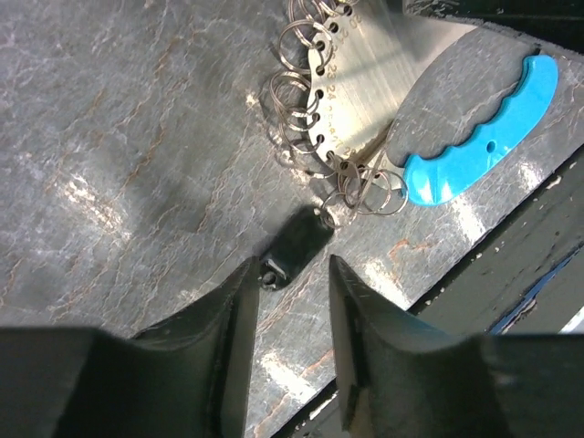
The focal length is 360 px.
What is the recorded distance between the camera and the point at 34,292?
13.9cm

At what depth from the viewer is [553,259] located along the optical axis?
0.248 metres

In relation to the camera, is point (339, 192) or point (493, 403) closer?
point (493, 403)

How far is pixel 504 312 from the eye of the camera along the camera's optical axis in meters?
0.243

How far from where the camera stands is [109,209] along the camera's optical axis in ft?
0.462

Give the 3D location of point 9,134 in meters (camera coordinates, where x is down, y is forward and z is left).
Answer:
(-0.030, 0.124, 0.100)

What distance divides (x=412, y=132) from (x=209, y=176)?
0.105m

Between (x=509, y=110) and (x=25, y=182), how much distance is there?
23.3cm

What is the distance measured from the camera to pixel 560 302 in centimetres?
25.8

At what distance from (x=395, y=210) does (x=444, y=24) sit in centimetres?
9.4

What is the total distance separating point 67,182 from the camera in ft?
0.438

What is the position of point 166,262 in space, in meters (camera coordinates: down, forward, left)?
(0.018, 0.154, 0.056)

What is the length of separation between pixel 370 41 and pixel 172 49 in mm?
87

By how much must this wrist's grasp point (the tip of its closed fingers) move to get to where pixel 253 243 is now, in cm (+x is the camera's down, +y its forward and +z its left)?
(-0.8, 1.7, 1.9)

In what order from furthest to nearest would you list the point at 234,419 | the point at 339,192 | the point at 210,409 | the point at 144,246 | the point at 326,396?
the point at 326,396 > the point at 339,192 > the point at 144,246 > the point at 234,419 > the point at 210,409

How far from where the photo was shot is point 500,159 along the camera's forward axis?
0.672ft

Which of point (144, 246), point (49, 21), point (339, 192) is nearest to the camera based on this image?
point (49, 21)

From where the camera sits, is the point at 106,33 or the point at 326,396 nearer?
the point at 106,33

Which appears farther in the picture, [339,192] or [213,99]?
[339,192]

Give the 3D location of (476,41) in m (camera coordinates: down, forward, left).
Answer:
(-0.092, 0.183, -0.093)

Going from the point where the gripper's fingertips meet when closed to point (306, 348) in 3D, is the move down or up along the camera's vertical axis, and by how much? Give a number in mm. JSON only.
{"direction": "down", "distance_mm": 50}

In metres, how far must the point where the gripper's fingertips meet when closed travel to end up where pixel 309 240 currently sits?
0.024

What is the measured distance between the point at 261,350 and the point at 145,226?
86 mm

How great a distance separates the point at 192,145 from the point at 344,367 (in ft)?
0.334

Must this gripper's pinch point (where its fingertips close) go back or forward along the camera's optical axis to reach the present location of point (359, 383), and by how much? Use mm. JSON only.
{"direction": "back", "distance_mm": 68}

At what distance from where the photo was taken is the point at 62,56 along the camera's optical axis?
123 millimetres

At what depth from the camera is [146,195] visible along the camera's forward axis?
145 mm
